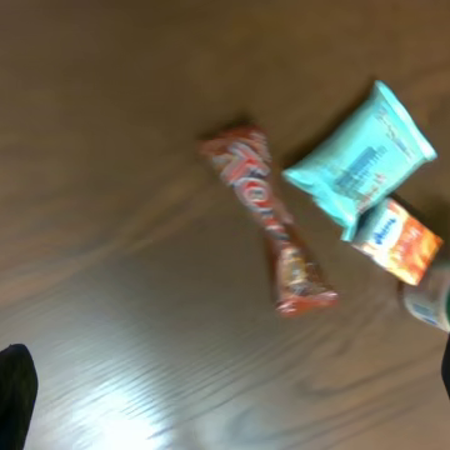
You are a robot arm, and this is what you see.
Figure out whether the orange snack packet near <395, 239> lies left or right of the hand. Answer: right
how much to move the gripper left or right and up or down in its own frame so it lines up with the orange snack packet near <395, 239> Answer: Right 15.0 cm, down 9.5 cm.
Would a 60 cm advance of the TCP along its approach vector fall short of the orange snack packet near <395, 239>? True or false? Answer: False.
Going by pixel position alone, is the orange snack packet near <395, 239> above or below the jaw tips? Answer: Above.
